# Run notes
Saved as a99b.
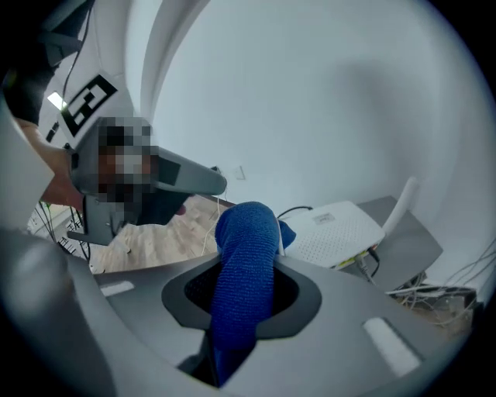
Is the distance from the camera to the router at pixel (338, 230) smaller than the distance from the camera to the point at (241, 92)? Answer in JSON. {"result": true}
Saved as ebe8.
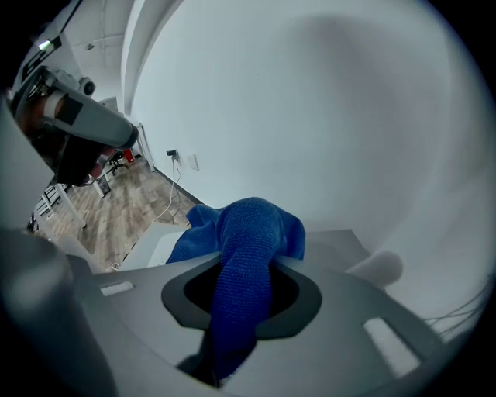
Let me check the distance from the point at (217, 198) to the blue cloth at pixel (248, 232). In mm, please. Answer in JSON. {"result_mm": 552}
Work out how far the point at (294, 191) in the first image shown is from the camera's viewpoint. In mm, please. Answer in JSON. {"result_mm": 532}
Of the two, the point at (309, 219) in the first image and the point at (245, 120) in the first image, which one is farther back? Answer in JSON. {"result": "point at (245, 120) in the first image"}
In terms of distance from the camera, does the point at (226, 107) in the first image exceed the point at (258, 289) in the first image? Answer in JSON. {"result": true}
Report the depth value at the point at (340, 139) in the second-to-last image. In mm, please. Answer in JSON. {"result_mm": 292}
